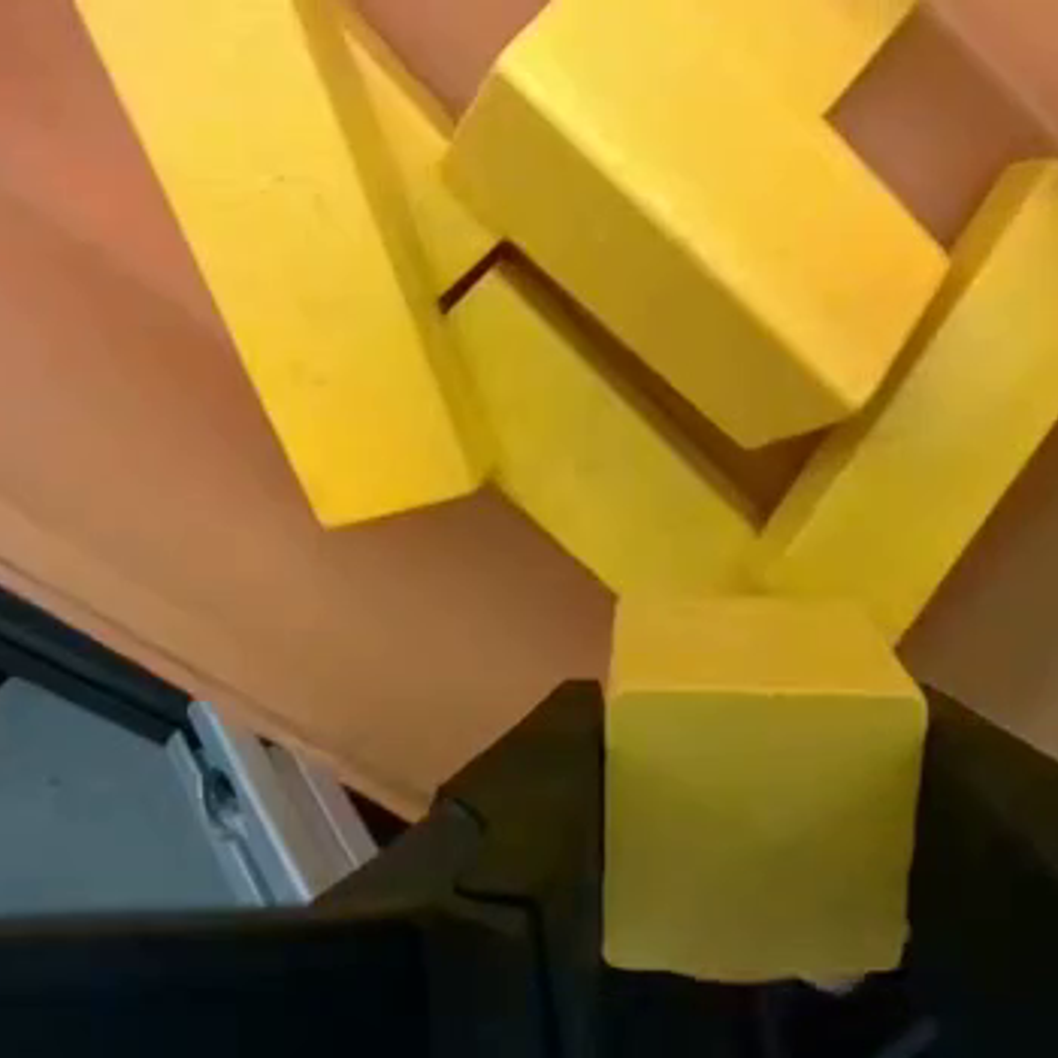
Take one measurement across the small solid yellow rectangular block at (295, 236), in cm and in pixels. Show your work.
Physical size ≈ 3.0 cm
Endpoints: (203, 279), (400, 188)
Apparent size = √((400 − 203)² + (279 − 188)²) = 217 px
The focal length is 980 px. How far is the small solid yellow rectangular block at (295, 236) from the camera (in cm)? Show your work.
Depth = focal length × physical size / apparent size = 980 × 3.0 / 217 = 13.5 cm
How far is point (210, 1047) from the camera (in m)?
0.035
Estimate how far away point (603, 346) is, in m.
0.152
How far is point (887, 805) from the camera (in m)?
0.087
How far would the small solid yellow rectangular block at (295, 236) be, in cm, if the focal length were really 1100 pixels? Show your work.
Depth = focal length × physical size / apparent size = 1100 × 3.0 / 217 = 15.2 cm
